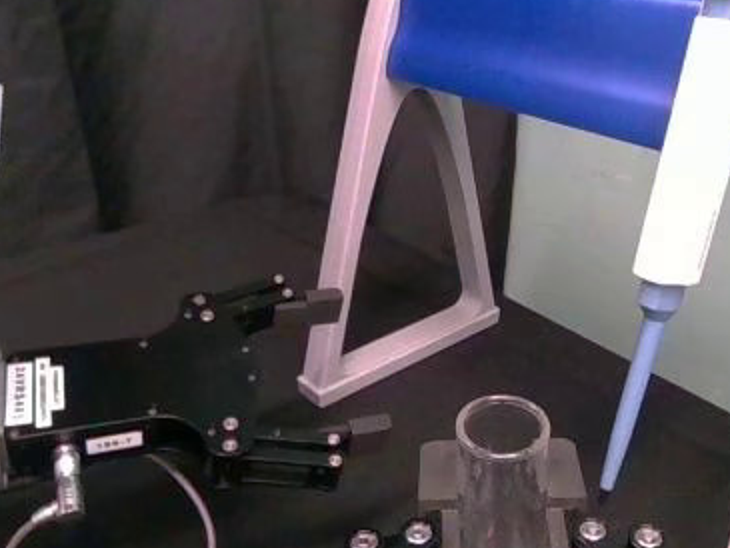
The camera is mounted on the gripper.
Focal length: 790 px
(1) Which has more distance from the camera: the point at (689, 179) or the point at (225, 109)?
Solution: the point at (225, 109)
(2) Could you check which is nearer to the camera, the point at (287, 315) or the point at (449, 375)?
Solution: the point at (287, 315)
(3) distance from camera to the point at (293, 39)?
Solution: approximately 31.0 inches
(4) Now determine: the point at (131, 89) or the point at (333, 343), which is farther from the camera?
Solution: the point at (131, 89)
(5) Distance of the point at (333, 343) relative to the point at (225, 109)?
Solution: approximately 14.6 inches
